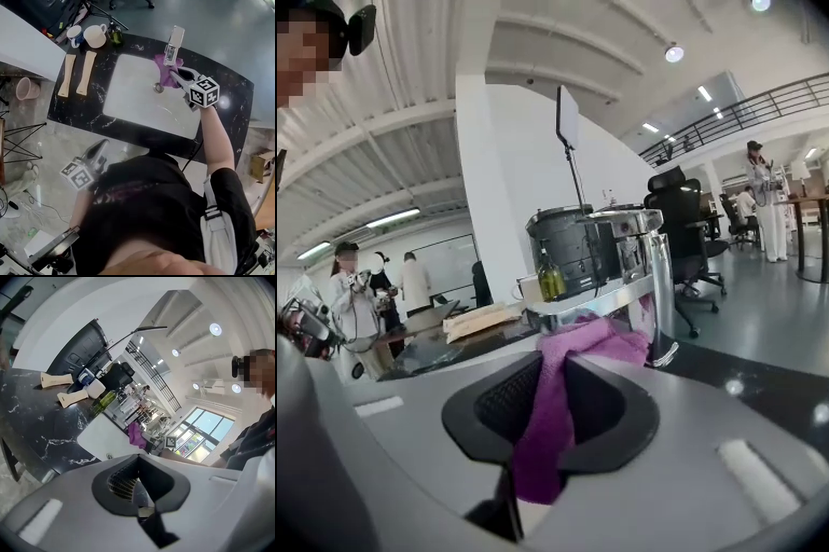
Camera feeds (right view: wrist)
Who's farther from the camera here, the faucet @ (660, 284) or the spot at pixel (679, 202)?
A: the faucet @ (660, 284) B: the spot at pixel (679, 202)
B
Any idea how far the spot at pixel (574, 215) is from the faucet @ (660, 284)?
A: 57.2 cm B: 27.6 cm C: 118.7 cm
C
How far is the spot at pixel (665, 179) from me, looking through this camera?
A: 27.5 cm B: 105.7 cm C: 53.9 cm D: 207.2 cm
B
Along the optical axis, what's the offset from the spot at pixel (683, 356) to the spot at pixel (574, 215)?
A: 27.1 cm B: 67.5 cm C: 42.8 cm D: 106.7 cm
D
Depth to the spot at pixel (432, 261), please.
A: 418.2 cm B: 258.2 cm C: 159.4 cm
B
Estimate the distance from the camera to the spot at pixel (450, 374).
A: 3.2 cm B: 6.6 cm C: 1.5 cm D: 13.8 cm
B
